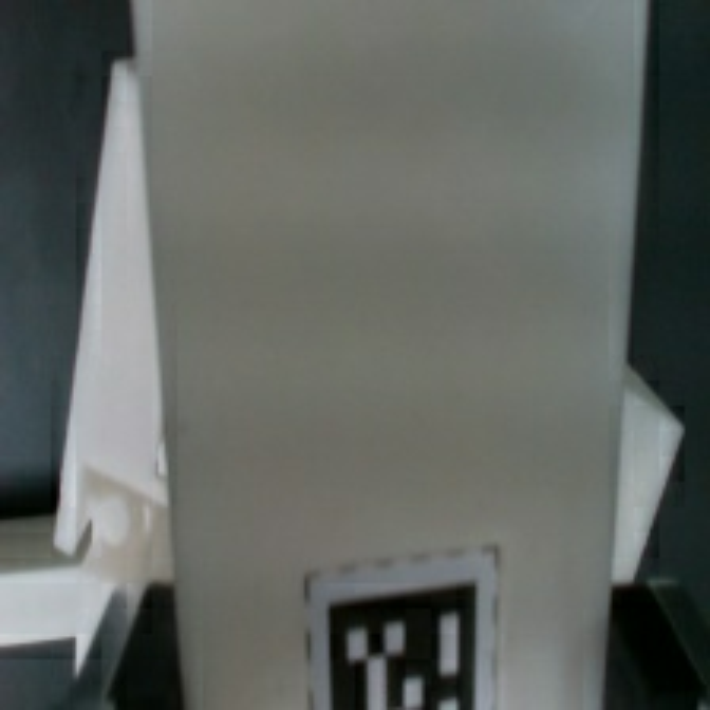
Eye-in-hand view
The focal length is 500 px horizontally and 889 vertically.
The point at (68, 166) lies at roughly 21.5 cm from the camera.
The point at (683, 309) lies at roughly 24.3 cm from the camera.
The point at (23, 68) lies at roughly 20.9 cm from the camera.
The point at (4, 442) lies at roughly 23.4 cm from the camera.
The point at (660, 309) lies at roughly 24.2 cm from the camera.
